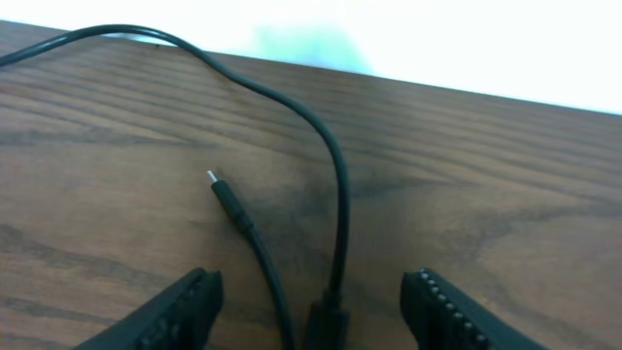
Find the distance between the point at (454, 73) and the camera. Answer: Approximately 0.184 m.
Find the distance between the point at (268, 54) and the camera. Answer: Approximately 0.187 m.
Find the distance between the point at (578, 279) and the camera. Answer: Approximately 0.147 m.
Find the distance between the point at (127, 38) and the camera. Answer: Approximately 0.195 m.
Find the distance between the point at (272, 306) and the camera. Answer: Approximately 0.133 m.
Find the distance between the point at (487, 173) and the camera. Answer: Approximately 0.169 m.
